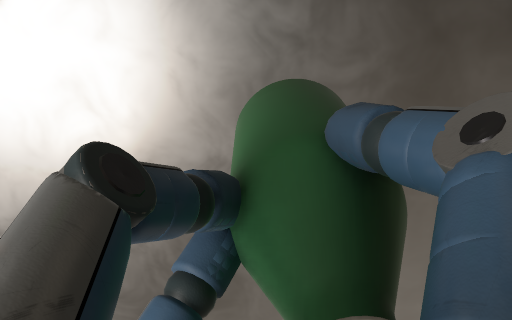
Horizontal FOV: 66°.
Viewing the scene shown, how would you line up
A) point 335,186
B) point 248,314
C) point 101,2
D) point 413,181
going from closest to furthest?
point 413,181 → point 335,186 → point 101,2 → point 248,314

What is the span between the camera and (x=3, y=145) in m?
0.42

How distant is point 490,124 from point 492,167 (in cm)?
1.2

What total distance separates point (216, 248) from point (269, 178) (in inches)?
1.31

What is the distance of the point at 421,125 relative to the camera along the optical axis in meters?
0.09

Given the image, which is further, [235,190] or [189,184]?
[235,190]

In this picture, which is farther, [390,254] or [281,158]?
[281,158]

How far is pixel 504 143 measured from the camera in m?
0.07

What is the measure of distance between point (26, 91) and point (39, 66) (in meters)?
0.03

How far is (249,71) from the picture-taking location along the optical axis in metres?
0.38

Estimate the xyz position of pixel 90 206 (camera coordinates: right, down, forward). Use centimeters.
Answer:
(-3.1, 0.9, 7.5)

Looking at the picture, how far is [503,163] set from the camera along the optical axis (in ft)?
0.22

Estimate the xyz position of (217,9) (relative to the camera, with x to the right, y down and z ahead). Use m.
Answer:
(-0.035, -0.137, 0.360)

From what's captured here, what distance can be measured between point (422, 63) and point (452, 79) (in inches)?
1.41

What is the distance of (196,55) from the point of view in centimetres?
37.7

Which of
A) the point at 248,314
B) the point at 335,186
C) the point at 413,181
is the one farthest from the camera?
the point at 248,314

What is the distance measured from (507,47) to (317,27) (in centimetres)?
18.2

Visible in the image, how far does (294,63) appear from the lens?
380mm

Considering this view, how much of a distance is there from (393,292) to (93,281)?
0.262 ft

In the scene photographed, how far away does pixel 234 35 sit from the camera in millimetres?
370

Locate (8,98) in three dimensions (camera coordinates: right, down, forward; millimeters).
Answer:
(-247, -61, 394)

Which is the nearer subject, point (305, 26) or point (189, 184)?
point (189, 184)

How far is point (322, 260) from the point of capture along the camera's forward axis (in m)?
0.11
